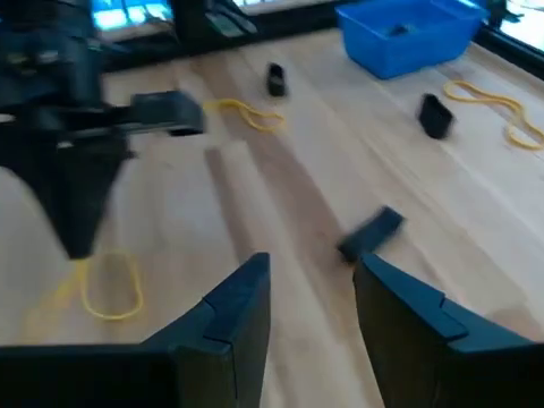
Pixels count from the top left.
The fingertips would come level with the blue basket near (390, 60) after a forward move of 0.37 m.
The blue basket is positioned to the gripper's right.
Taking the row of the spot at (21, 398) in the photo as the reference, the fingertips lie above it.
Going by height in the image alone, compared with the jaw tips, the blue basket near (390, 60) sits higher.
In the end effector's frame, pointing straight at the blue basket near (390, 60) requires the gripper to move up.
